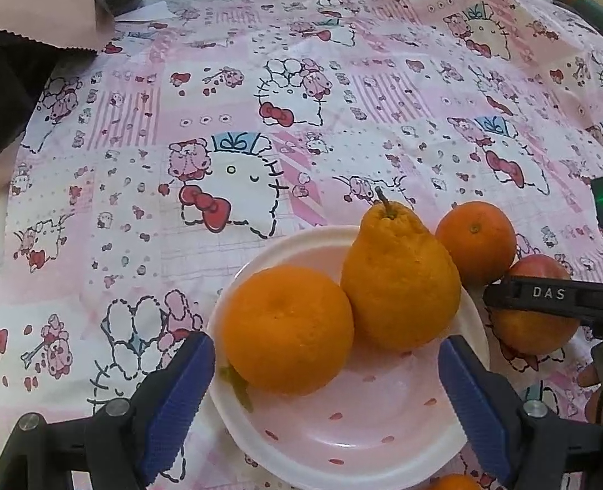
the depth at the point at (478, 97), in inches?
about 16.7 in
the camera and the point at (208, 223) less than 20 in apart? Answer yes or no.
yes
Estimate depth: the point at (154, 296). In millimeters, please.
about 246 mm
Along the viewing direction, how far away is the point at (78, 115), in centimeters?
about 32.8 cm
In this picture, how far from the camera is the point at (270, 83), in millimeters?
about 403 mm
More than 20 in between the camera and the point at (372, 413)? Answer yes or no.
no
